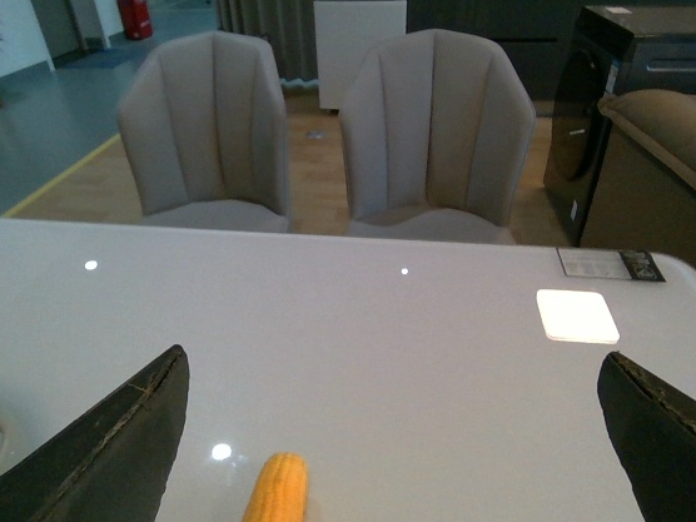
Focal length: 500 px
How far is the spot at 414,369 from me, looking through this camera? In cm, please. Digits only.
58.2
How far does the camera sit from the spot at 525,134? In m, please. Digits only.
1.119
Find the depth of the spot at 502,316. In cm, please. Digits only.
65.8
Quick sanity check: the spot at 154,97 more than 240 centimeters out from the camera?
No.
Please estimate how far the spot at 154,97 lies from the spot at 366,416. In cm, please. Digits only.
102.4
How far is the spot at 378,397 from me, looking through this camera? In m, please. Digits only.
0.547
